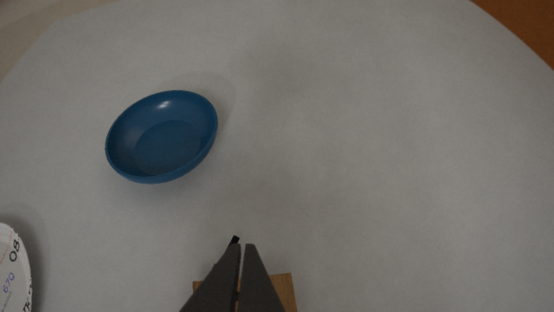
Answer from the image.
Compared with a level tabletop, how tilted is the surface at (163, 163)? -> 0°
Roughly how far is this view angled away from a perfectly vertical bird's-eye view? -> 38°
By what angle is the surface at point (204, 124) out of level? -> 39°
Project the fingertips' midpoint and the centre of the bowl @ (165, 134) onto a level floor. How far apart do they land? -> 0.13 m
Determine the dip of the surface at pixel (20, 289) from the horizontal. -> 0°
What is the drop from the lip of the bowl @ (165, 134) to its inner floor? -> 0.02 m
